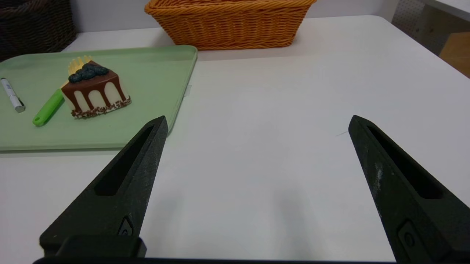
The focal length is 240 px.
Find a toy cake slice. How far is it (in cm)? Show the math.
Location: (95, 94)
Edges: (67, 103), (118, 77)
Apparent size = sqrt((118 - 67)^2 + (103 - 77)^2) = 57 px
True size: about 6.9 cm
Depth = focal length * true size / apparent size = 240 * 6.9 / 57 = 29.1 cm
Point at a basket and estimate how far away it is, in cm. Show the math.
Location: (208, 24)
Edges: (160, 24), (299, 24)
Apparent size = 299 - 160 = 139 px
True size: about 23.7 cm
Depth = focal length * true size / apparent size = 240 * 23.7 / 139 = 40.9 cm
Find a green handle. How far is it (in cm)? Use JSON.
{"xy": [54, 101], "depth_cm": 32.6}
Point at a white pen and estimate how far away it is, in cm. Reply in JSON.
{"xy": [18, 105], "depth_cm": 32.8}
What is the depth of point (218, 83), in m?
0.35
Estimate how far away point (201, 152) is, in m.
0.25
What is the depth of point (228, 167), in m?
0.23
